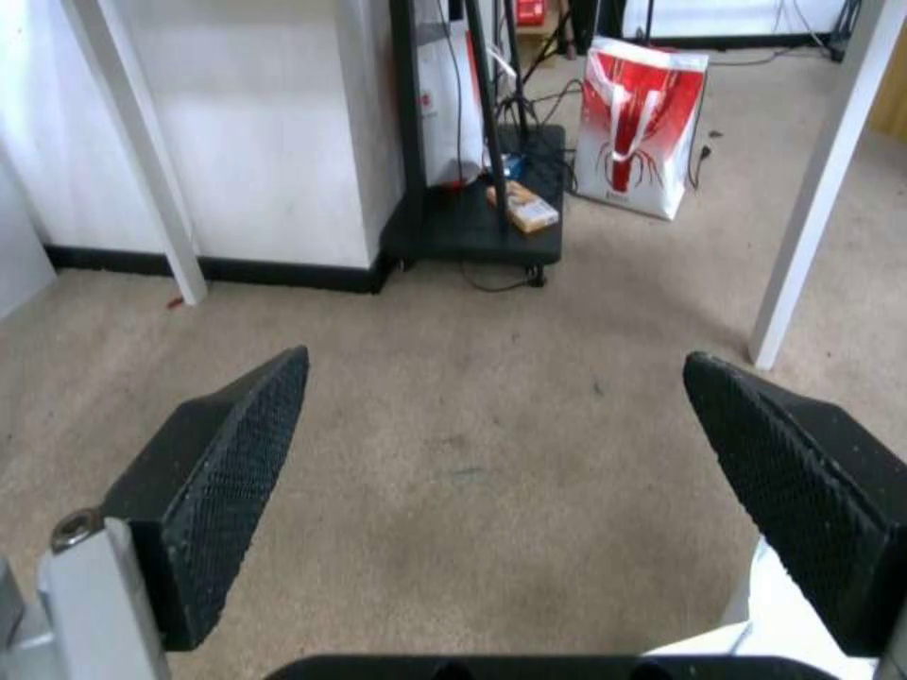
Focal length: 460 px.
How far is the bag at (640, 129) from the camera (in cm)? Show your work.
True span: about 27.0 cm
Endpoints: (581, 119), (691, 138)
Apparent span = sqrt((691 - 581)^2 + (138 - 119)^2) = 112 px
Depth = focal length * true span / apparent span = 460 * 27.0 / 112 = 110.9 cm
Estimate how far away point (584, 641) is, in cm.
52.8
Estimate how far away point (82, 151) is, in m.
1.028
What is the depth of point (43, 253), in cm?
114.0
